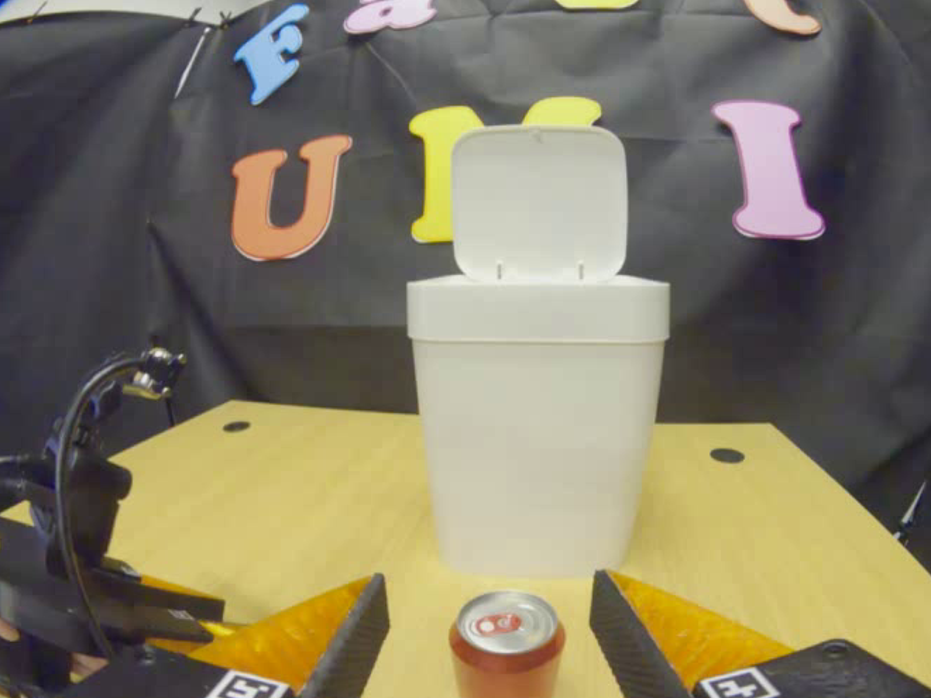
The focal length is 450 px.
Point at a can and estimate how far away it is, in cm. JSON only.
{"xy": [505, 660], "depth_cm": 18.6}
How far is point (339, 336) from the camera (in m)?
0.840
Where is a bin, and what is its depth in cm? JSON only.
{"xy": [540, 425], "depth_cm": 33.5}
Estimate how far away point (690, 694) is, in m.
0.066
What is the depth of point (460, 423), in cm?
34.4
